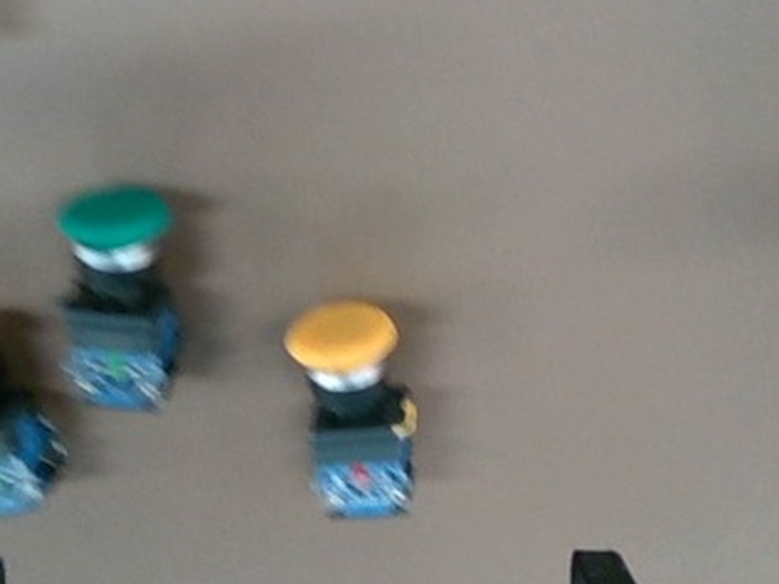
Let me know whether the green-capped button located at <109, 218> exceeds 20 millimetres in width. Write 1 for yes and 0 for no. 1
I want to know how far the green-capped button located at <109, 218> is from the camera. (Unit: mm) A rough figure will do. From the viewpoint of this photo, the green-capped button located at <109, 218> is 334 millimetres away.
